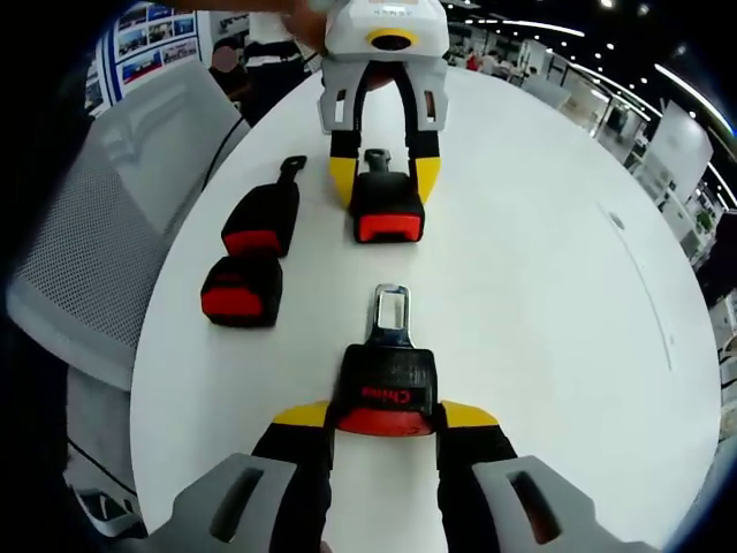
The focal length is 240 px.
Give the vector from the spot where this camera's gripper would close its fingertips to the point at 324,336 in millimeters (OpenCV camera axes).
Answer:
(-37, -29, 26)

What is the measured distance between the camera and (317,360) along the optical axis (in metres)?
0.144

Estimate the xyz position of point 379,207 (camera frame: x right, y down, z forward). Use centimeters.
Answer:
(0.2, -5.6, 16.8)

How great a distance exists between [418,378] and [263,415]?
9.7cm

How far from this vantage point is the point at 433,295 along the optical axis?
170mm

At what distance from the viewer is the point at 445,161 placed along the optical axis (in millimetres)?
267

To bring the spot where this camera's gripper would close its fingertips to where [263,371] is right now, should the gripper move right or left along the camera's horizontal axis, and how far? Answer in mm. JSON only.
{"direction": "left", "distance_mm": 76}

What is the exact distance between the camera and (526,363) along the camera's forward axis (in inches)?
5.66

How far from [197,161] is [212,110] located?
0.357 feet

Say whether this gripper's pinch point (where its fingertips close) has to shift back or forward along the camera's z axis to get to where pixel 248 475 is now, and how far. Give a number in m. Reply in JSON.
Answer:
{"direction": "back", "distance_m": 0.078}

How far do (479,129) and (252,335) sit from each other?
0.463 metres

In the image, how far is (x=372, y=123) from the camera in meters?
0.325

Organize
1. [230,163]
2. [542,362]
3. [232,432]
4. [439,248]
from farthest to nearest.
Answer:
[230,163]
[439,248]
[542,362]
[232,432]

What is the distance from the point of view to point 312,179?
237 mm

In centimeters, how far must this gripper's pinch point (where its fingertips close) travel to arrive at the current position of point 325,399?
3.5

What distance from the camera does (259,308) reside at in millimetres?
136

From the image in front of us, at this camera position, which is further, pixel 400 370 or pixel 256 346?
pixel 256 346

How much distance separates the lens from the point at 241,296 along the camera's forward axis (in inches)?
5.22

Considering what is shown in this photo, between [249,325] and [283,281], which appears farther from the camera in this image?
[283,281]

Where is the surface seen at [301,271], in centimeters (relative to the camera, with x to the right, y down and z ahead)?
(-5.6, -1.1, 17.7)

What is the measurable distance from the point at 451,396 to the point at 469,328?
0.048 metres

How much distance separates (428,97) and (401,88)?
2.4 cm

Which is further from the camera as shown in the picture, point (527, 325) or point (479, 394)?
point (527, 325)

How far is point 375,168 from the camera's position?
235mm

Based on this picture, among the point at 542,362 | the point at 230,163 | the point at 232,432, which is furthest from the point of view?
the point at 230,163

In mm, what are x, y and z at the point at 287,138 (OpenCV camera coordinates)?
(-132, -218, 298)

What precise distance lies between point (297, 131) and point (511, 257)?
0.344 meters
